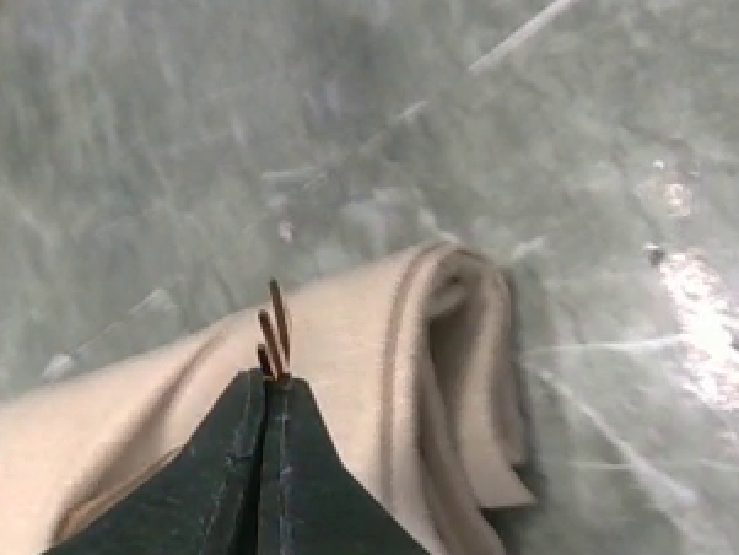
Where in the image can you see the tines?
[276,330]

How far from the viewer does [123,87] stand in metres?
0.384

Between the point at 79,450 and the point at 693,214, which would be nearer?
the point at 693,214

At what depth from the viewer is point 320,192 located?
28.7cm

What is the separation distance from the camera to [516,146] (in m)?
0.239

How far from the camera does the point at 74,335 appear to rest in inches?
14.77

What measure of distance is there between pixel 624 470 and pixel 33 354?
0.899 feet

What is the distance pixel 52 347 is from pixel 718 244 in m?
0.277

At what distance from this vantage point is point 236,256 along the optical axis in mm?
310

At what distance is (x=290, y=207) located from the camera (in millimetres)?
296

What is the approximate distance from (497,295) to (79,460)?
144 mm

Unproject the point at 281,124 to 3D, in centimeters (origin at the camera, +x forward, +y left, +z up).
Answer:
(30.6, 2.9, 4.9)

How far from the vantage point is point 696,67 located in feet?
0.688

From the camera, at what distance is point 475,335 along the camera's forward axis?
22.1 centimetres

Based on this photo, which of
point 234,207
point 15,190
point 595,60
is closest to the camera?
point 595,60

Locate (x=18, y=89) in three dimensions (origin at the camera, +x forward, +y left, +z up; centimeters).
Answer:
(46.0, 17.2, 9.2)

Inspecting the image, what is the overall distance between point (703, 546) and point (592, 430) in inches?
1.28

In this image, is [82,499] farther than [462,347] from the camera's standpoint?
Yes
